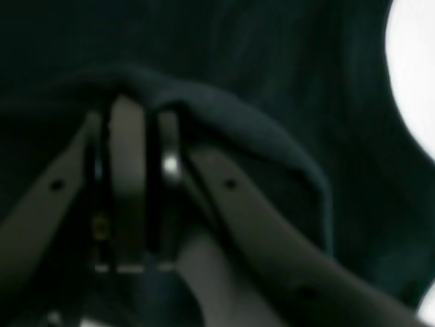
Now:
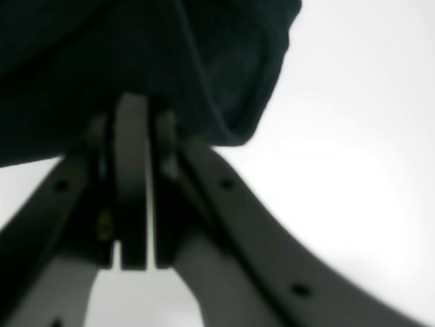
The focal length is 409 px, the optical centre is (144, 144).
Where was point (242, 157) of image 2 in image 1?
hidden
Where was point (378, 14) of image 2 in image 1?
out of view
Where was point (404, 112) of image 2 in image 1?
out of view
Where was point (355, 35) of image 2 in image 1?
out of view
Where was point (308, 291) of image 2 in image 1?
on the gripper
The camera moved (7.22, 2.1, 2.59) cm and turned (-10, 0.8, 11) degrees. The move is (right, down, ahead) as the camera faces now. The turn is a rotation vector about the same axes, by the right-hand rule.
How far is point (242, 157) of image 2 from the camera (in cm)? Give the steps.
Same point in image 1: hidden, so can't triangulate
Depth by eye: about 17.0 cm
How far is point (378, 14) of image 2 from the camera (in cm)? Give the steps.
Same point in image 1: out of view, so can't triangulate
Depth by eye: about 15.6 cm
